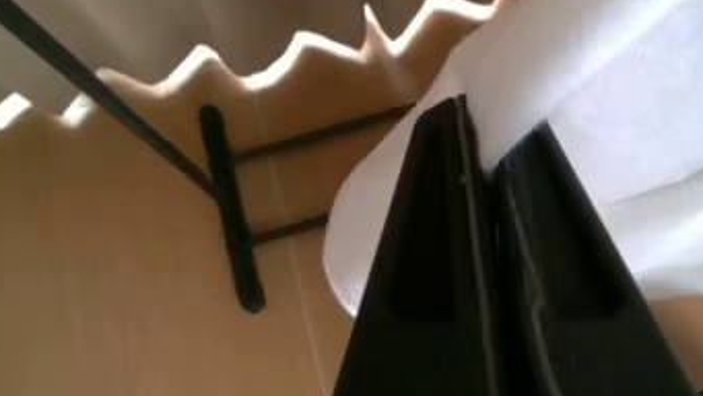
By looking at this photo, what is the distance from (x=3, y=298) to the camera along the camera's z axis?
1.317 m

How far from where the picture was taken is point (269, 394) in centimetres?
120.2

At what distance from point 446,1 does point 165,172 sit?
0.645m

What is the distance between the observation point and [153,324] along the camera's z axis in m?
1.263

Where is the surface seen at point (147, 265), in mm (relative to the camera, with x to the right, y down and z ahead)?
(-368, 120, 1295)

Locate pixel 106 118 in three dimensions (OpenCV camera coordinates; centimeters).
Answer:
(-48.0, -16.1, 138.5)

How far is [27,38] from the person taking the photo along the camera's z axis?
0.634 metres

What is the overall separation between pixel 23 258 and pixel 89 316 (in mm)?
177

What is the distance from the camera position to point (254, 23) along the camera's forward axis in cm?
120.3

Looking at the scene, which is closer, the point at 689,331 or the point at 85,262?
the point at 689,331

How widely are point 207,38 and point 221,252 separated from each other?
393 millimetres

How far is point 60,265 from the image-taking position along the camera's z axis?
1319 millimetres

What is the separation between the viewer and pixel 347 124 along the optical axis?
51.32 inches

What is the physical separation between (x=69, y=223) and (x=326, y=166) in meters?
0.496

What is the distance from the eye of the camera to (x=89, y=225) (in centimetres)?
133.1

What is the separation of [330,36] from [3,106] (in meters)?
0.653

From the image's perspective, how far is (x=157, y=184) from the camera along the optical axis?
4.384 feet

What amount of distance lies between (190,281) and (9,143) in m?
0.480

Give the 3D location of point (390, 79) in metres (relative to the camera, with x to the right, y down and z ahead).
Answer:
(0.081, -0.238, 1.327)
